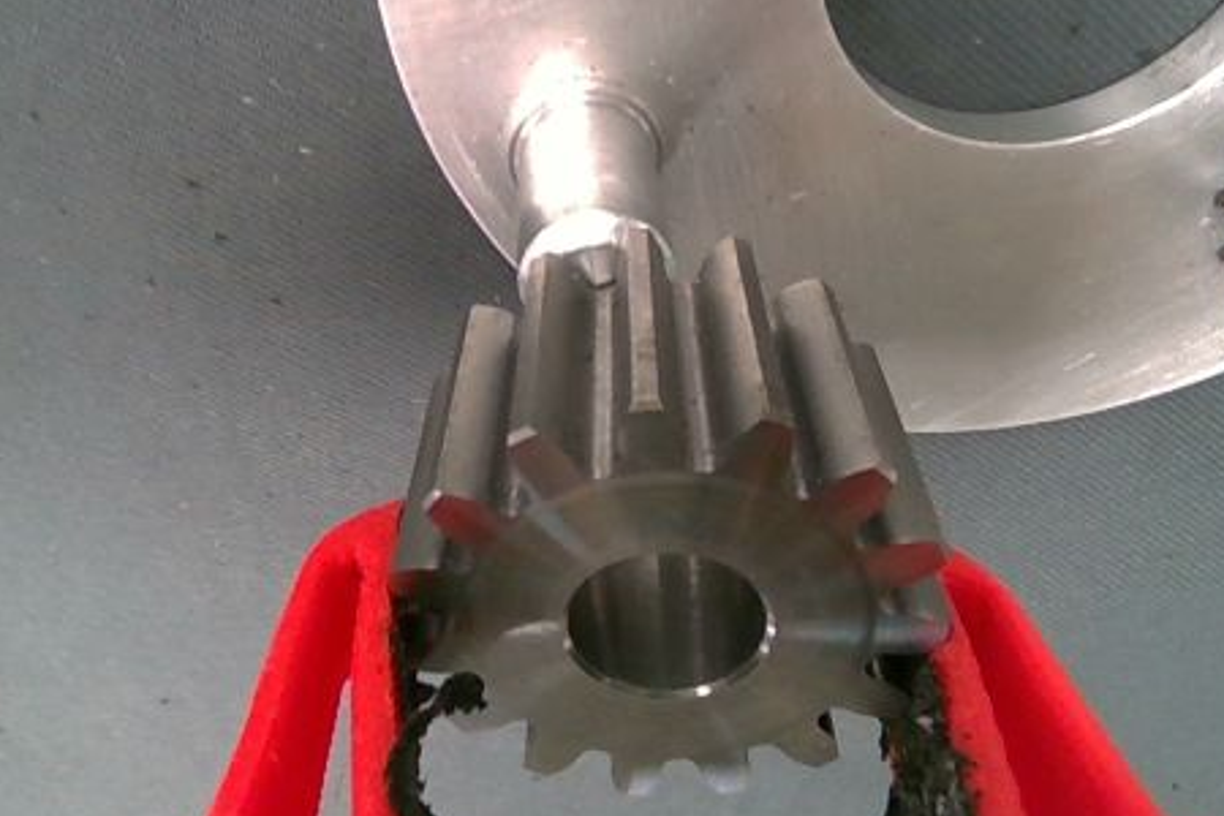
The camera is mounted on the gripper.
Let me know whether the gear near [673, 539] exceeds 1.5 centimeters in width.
Yes
